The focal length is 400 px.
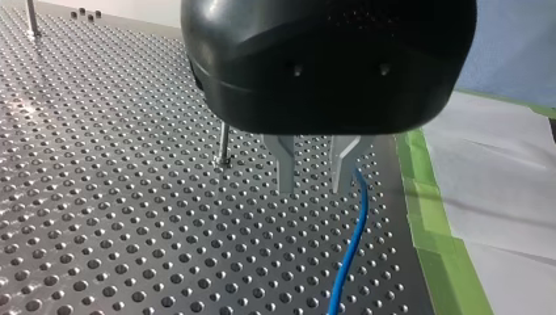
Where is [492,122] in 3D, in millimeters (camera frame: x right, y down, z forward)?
(339, -76, 646)

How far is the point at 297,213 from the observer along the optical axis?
369 mm

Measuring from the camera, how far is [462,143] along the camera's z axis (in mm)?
561

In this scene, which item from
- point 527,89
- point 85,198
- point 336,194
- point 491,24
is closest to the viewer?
point 85,198

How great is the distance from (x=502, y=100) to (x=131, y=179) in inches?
26.64

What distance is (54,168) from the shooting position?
36.6 cm

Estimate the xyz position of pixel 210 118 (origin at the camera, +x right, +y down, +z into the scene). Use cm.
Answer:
(-8.8, -6.2, 48.6)

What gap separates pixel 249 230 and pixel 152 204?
0.289ft

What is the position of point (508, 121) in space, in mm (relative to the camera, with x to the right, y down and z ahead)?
(377, -81, 669)

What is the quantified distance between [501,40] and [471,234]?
27.92 inches

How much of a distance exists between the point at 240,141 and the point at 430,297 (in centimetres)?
25.5

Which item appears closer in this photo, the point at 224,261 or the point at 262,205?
the point at 224,261

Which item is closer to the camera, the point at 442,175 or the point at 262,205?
the point at 262,205

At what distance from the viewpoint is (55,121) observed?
0.426m

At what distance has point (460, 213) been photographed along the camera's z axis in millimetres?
420

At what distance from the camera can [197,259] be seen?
1.004 feet

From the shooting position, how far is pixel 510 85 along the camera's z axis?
0.853 metres

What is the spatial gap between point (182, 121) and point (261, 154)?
0.107 metres

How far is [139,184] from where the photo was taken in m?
0.365

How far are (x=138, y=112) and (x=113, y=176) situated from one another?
12.7 centimetres

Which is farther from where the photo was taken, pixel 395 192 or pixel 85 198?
pixel 395 192

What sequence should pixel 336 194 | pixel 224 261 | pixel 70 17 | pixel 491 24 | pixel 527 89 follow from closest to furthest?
pixel 224 261
pixel 336 194
pixel 70 17
pixel 527 89
pixel 491 24

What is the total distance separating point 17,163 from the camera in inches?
14.17
